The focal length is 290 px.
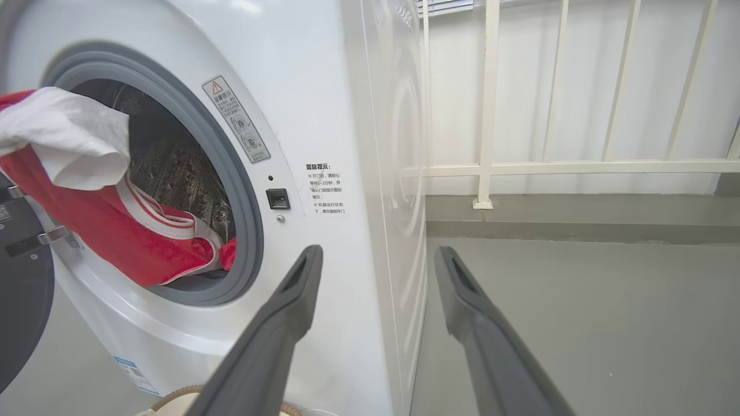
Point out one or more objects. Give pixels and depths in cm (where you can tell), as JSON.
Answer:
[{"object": "washing machine door", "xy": [20, 312]}, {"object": "white railing", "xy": [578, 167], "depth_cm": 104.3}]

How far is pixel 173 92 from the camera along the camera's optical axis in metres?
0.27

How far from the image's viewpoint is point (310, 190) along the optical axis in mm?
256

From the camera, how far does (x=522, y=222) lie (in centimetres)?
103.8

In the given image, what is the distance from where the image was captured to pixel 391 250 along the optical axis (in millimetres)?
339

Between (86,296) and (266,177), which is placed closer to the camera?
(266,177)

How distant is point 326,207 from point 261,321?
0.19m

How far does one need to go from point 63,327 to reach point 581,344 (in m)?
1.53

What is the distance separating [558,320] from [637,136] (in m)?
0.78

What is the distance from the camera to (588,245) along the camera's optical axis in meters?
0.97

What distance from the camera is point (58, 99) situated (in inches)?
9.76

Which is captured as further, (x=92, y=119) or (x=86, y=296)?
(x=86, y=296)

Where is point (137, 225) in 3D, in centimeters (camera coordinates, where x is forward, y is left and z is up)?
(34.8, 28.8, 0.7)

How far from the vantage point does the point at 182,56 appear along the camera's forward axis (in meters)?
0.25

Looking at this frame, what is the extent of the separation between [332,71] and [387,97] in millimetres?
113

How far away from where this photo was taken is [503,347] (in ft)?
0.22

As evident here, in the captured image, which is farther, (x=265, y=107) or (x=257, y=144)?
(x=257, y=144)

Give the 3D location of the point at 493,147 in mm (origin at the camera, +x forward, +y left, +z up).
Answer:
(1134, -498, 338)
